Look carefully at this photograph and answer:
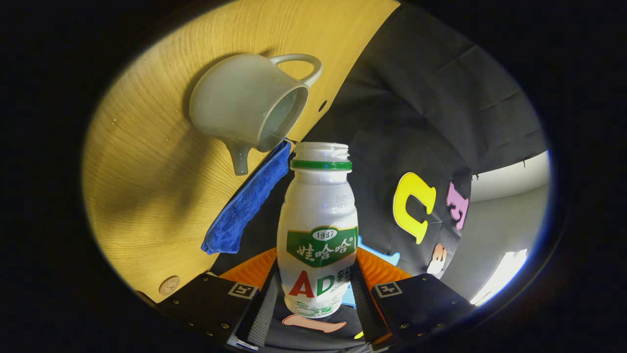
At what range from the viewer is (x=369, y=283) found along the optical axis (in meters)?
0.071

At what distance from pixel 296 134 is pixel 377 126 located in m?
0.342

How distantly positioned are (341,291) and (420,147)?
744mm

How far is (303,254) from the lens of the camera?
0.080 m

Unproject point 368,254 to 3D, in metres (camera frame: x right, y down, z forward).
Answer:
(0.044, 0.069, 0.110)

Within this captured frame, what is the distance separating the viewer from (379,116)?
56.6 cm

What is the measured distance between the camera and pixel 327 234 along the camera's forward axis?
7.8 cm

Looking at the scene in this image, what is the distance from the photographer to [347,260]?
0.088 m

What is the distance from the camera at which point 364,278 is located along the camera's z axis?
0.078 metres

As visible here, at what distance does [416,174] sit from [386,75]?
21.10 inches

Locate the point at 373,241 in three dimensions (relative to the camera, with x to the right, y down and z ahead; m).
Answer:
(0.211, 0.250, 0.500)

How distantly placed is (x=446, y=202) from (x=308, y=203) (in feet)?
3.261

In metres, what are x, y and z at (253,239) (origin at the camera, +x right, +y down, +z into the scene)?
(-0.192, 0.211, 0.435)

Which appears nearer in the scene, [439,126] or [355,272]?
[355,272]

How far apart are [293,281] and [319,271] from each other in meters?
0.027

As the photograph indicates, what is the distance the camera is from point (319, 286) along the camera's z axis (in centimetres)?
8.4

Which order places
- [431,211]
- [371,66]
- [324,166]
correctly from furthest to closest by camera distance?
[431,211]
[371,66]
[324,166]

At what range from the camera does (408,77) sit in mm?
492

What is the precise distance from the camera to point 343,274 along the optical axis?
91 mm

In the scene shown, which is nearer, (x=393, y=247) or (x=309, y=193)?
(x=309, y=193)

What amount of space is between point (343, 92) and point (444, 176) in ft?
2.292

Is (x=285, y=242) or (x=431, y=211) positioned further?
(x=431, y=211)

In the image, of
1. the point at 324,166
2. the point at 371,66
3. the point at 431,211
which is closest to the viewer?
the point at 324,166
